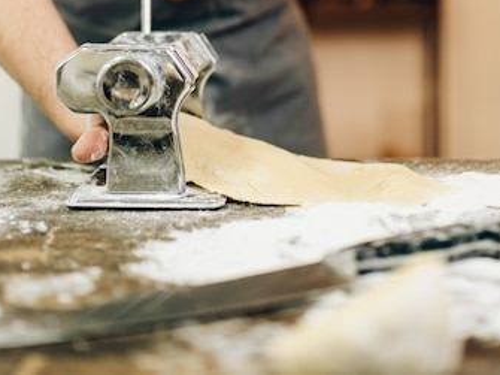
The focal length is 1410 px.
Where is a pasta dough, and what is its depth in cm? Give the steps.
Location: (290, 174)
Opposite edges: (182, 153), (445, 191)
Size in pixels = sqrt((445 - 182)^2 + (191 - 153)^2) = 266 px
True size ≈ 21.6 cm
Distance = focal length * true size / size in pixels = 1410 * 21.6 / 266 = 114.5 cm
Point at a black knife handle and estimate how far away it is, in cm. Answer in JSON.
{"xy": [439, 242], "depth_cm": 93.0}
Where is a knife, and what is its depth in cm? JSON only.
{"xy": [221, 293], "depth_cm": 87.3}
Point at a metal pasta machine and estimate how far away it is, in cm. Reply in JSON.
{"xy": [142, 108], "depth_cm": 105.6}
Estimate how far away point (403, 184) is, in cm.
113.1
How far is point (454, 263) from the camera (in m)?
0.938
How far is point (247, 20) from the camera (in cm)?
154.6
